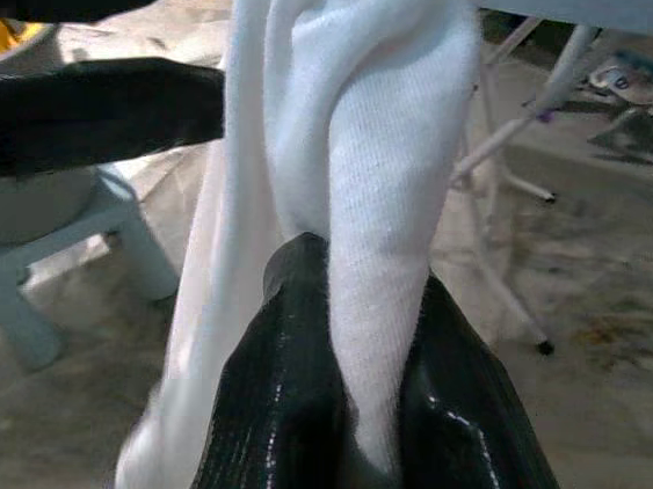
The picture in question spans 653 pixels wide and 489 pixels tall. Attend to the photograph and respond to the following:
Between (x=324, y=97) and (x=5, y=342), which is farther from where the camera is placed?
(x=5, y=342)

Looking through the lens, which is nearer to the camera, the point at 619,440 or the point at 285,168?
the point at 285,168

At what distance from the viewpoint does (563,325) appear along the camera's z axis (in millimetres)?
1012

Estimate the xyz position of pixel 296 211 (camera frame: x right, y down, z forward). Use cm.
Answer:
(-0.5, -0.6, 8.2)

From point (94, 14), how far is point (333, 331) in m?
0.15

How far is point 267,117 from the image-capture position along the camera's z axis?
0.08 metres

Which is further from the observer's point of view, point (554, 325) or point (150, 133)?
point (554, 325)

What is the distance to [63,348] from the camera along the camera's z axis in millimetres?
921

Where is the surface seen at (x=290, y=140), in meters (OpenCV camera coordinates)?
(-0.006, -0.016, 0.075)

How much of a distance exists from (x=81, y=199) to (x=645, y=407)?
43.83 inches

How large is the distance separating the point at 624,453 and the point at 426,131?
3.402 feet

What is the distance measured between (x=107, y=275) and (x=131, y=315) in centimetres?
12.6

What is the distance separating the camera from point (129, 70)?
127mm

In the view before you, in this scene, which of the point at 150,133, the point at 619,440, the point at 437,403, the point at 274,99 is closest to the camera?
the point at 437,403

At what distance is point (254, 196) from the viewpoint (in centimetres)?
10.4

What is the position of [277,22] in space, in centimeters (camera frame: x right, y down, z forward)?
(-0.8, -3.5, 7.4)

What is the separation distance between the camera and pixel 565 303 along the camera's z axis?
1.05m

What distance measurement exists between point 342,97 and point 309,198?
0.02 m

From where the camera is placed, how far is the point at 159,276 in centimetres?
95.6

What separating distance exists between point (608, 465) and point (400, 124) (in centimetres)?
101.8

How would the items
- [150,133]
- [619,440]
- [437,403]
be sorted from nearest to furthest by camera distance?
[437,403]
[150,133]
[619,440]

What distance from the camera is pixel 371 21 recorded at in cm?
6.3

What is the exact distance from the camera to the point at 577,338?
99.2cm
